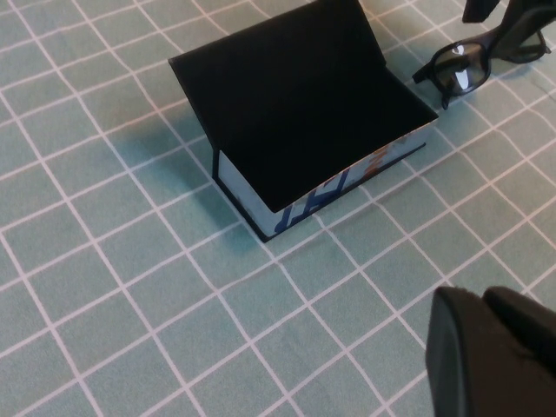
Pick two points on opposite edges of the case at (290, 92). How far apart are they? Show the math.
Physical size: about 13.0 cm
Endpoints: (251, 27), (350, 189)
Apparent size = sqrt((350 - 251)^2 + (189 - 27)^2) = 190 px
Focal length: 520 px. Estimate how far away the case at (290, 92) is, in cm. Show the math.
Depth = focal length * physical size / apparent size = 520 * 13.0 / 190 = 35.6 cm
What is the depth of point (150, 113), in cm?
39.7
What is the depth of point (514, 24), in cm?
43.3
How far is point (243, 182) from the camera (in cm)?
34.1
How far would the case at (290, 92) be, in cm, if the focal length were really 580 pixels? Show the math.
Depth = focal length * physical size / apparent size = 580 * 13.0 / 190 = 39.7 cm
